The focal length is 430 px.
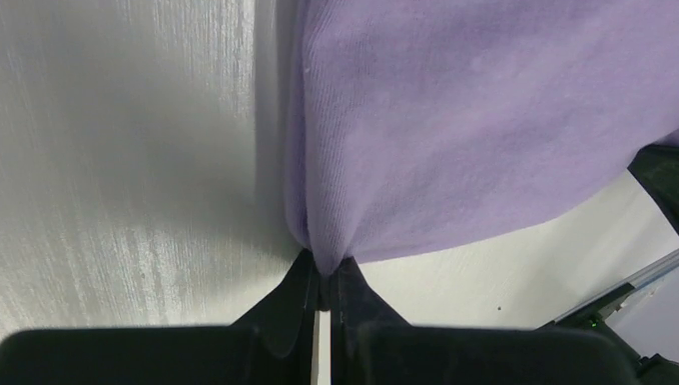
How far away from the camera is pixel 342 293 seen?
0.098m

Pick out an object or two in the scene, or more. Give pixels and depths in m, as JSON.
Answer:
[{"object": "table", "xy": [85, 141], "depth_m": 0.083}]

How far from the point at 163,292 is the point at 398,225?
0.077 m

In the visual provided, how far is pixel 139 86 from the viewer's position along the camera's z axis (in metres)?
0.082

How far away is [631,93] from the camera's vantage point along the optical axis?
17.7 centimetres

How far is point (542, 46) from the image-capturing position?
0.127 m

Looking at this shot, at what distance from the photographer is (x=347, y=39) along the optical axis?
0.095 m

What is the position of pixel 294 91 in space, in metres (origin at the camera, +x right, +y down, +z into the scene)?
(-0.010, -0.023, 0.099)

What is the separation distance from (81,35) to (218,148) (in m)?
0.036

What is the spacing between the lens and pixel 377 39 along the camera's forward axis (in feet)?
0.322

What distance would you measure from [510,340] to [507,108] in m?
0.117

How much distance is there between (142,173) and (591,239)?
0.322 m

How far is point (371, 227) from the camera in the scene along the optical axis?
13.9 cm

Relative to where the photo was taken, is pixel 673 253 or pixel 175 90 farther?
pixel 673 253

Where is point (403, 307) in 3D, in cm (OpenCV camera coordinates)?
(3.2, 5.8, 21.7)

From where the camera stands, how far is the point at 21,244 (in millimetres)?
90

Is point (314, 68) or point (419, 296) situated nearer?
point (314, 68)

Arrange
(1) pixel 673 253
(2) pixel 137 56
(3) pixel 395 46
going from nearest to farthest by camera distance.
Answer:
(2) pixel 137 56 < (3) pixel 395 46 < (1) pixel 673 253
